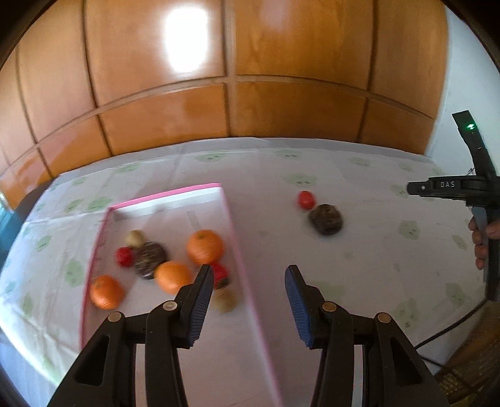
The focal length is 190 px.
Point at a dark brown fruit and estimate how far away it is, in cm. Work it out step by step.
Pixel: (325, 218)
Opposite edges: (317, 206), (336, 233)
Size in the image = sqrt((336 - 317)^2 + (233 - 206)^2) = 33 px
Actual size: about 4.5 cm
Distance = focal length * actual size / size in the image = 190 * 4.5 / 33 = 25.9 cm
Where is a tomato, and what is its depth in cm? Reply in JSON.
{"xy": [124, 256], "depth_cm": 19.4}
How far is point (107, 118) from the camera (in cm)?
37.5
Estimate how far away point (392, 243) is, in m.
0.232
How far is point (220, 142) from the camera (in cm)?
43.5
